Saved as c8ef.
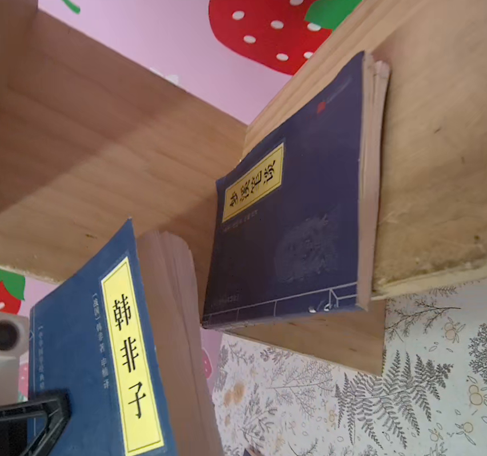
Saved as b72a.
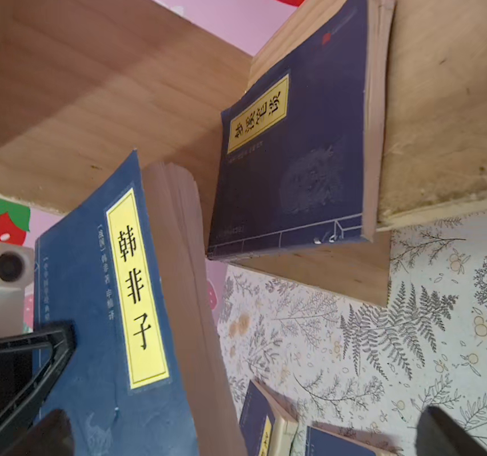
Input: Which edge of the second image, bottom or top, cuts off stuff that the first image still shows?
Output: top
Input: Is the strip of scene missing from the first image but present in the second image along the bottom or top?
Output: bottom
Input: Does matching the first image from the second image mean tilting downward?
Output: no
